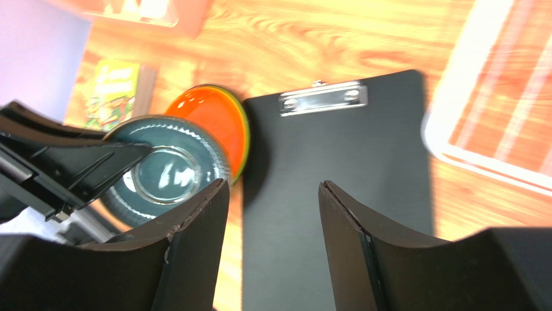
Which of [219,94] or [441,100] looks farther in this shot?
[219,94]

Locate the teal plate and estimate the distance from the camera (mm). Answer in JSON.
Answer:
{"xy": [162, 171], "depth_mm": 277}

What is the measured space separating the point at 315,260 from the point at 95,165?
0.243 m

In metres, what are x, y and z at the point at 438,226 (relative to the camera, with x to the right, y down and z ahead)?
(0.156, 0.067, 0.259)

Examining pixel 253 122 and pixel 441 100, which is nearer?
pixel 441 100

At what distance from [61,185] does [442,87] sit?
14.22 inches

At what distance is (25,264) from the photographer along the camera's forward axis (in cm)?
3.5

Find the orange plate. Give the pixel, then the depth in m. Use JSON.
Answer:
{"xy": [212, 115], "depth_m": 0.378}

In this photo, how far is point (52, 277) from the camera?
0.039 meters

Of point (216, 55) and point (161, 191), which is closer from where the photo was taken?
point (161, 191)

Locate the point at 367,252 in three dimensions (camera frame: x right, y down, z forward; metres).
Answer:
(0.024, 0.025, 0.070)

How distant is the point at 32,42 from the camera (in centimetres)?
54.3

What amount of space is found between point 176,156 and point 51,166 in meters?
0.103

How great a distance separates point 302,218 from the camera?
32.1 centimetres

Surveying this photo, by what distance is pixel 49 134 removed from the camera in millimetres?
235

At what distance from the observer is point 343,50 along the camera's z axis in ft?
1.036

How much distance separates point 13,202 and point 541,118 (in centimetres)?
45.3

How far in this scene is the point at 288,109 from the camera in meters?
0.339

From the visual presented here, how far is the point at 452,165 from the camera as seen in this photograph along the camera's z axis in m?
0.258
